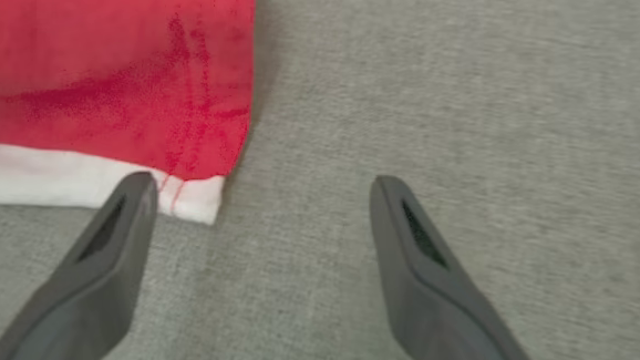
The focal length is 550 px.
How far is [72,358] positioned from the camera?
2.87 inches

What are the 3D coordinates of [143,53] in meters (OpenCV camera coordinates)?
(-0.046, -0.033, 0.137)

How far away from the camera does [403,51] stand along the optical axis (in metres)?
0.177

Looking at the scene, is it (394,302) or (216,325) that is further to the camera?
(216,325)

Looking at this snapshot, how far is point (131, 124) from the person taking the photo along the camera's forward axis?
153mm

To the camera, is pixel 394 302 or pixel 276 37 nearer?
pixel 394 302

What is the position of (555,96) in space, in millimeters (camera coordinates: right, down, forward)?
(70, -25, 169)

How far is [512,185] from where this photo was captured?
0.518ft

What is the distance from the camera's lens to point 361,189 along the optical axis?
6.23 inches

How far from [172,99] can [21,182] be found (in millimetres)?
55

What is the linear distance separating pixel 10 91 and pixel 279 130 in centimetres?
7.7

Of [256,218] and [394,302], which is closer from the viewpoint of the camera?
[394,302]

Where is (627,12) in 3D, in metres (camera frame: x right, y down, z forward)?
(0.100, -0.055, 0.183)

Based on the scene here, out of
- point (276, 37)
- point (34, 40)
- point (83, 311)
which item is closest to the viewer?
point (83, 311)

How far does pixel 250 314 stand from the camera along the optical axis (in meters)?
0.147

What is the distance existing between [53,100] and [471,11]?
136 millimetres

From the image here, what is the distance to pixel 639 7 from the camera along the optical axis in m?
0.184

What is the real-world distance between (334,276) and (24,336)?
0.294 ft

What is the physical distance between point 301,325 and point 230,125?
5.7 cm

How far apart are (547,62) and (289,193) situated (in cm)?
9.0

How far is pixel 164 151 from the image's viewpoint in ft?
0.503

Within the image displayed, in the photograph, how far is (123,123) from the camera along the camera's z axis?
15.3 centimetres

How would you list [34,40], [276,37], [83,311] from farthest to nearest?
[276,37] > [34,40] > [83,311]
